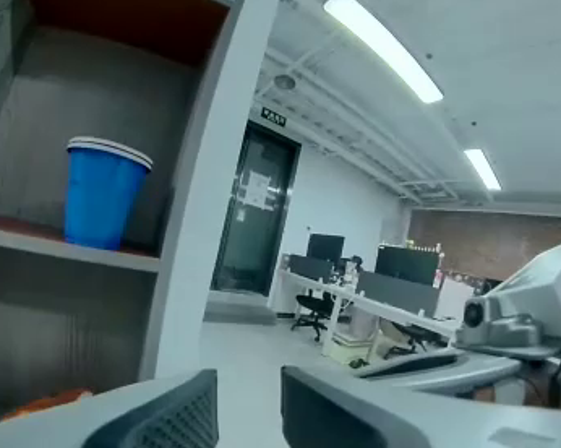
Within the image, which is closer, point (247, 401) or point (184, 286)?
point (184, 286)

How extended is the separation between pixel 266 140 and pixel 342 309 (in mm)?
2536

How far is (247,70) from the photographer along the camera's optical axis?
0.376 meters

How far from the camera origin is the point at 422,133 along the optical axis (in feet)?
9.713

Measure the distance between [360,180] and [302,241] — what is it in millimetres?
1683

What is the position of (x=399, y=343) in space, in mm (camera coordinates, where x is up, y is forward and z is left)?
(-1730, 3315, -1844)

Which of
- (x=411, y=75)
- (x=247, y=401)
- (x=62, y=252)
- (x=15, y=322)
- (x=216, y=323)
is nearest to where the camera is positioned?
(x=62, y=252)

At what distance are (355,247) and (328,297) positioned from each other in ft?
4.879

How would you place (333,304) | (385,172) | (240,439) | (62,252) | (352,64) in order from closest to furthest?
(62,252), (240,439), (352,64), (333,304), (385,172)

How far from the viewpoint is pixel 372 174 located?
430.2cm

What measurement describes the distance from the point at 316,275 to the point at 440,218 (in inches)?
129.29

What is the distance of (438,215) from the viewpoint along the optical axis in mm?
4631

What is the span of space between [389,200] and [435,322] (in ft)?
12.108

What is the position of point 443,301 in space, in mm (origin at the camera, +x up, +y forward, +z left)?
(-586, 1796, -1345)

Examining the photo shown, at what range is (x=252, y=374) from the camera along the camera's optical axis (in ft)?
5.803

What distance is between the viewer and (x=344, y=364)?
2.437m

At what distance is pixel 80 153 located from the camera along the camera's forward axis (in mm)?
152

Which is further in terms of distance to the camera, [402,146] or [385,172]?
[385,172]

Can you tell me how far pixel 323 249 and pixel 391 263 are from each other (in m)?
0.988

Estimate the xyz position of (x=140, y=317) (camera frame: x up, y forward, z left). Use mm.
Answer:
(-128, 289, 194)

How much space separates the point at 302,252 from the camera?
3841 millimetres

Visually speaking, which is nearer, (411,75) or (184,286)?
(184,286)

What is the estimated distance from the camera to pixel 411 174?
13.770 feet
